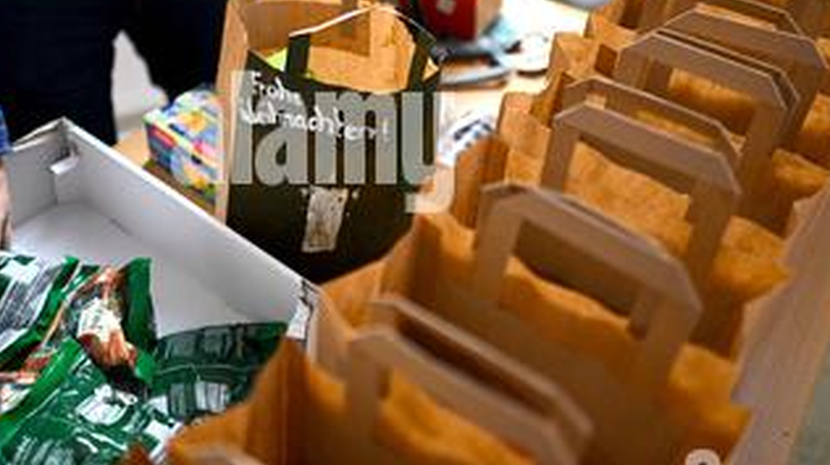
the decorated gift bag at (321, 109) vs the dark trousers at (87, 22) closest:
The decorated gift bag
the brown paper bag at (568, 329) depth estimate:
0.735 m
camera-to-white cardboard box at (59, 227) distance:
1.141 m
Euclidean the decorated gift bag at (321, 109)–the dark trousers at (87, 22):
0.538 m
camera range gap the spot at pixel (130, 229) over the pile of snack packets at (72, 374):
0.219 m
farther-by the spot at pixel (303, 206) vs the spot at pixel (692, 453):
0.286 m
